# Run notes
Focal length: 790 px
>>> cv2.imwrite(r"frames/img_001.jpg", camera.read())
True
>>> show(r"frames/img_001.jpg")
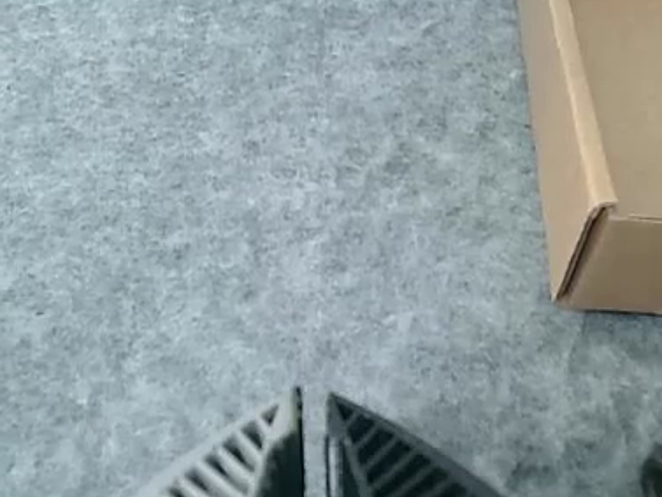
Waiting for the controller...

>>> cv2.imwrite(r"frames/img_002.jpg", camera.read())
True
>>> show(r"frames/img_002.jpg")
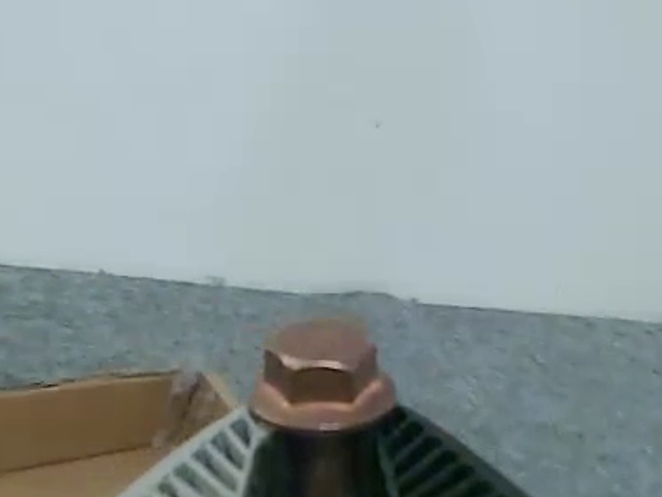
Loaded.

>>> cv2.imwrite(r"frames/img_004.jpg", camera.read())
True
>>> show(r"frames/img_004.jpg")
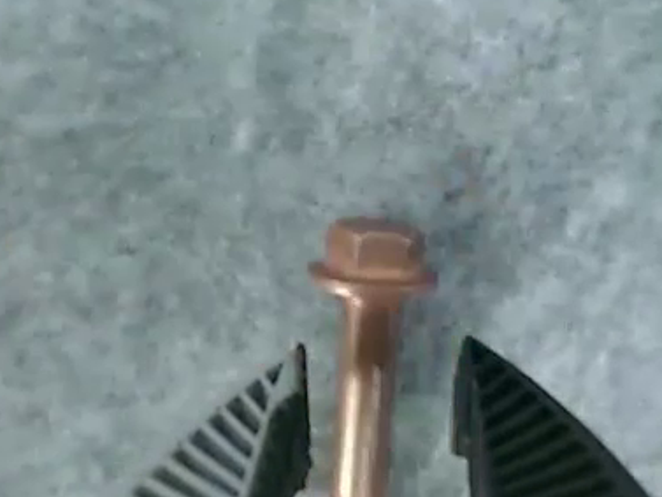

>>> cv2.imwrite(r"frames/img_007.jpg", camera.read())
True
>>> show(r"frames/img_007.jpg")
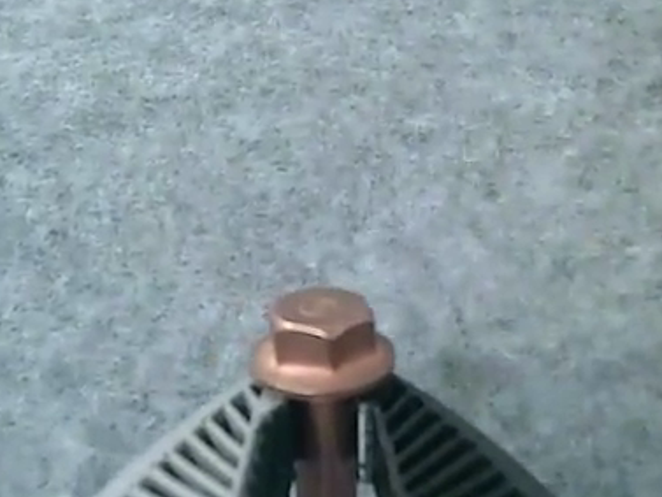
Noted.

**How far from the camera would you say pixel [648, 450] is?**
Close to 15.7 centimeters.

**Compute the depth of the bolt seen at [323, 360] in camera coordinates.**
The camera is 11.6 centimeters from the bolt seen at [323, 360].

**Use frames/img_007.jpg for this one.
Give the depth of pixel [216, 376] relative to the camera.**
It's 17.2 centimeters away.

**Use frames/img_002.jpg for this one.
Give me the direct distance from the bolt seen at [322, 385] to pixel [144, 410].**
About 26.0 centimeters, straight-line.

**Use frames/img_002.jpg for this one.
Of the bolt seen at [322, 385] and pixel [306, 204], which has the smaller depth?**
The bolt seen at [322, 385] is closer.

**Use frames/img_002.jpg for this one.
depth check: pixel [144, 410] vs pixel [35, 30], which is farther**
It's pixel [35, 30].

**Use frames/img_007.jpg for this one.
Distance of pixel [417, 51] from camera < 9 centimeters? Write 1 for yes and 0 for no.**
0

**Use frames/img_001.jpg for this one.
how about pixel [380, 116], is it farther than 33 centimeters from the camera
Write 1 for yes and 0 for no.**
0

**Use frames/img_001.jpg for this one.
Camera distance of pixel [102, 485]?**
About 19.7 centimeters.

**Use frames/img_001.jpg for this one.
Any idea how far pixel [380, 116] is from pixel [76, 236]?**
10.1 centimeters or so.

